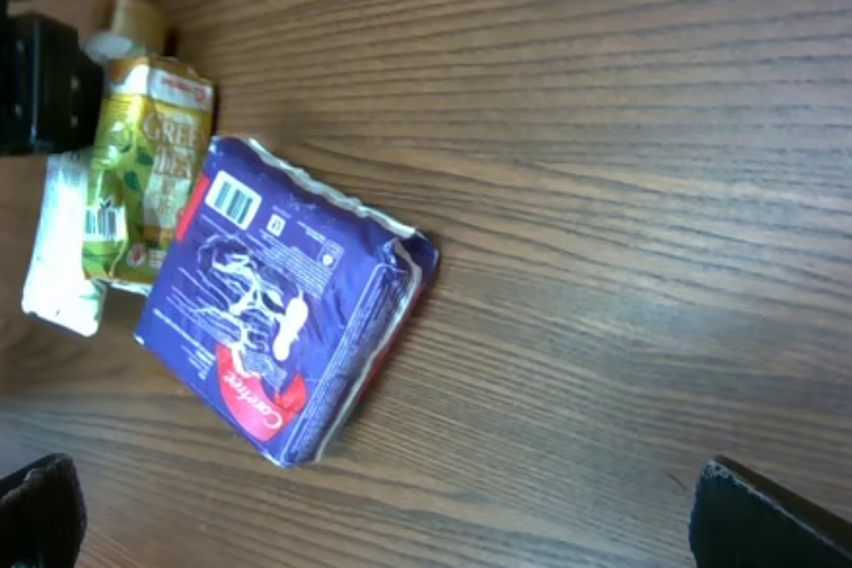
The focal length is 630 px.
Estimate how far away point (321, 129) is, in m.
0.364
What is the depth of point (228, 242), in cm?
31.5
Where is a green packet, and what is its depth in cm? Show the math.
Position in the image: (152, 133)
Opposite edges: (127, 282), (166, 59)
Apparent size = √((166 - 127)² + (282 - 59)²) = 226 px
Physical size ≈ 13.3 cm
Distance from the camera = focal length × physical size / apparent size = 630 × 13.3 / 226 = 37.1 cm
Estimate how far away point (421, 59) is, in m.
0.336
